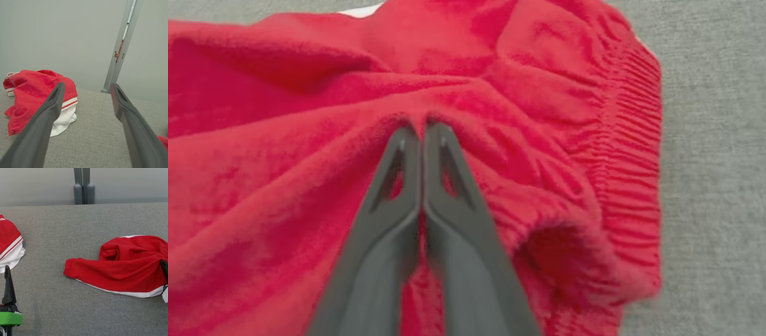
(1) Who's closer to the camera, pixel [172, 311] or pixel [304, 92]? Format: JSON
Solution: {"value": "pixel [172, 311]"}
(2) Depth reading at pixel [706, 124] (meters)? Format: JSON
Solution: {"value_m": 0.175}
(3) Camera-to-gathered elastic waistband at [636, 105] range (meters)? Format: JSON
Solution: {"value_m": 0.148}
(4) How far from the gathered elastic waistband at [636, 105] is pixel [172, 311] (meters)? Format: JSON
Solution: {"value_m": 0.151}
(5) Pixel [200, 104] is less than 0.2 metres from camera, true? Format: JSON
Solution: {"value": true}
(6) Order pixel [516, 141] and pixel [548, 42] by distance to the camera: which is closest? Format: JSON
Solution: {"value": "pixel [516, 141]"}
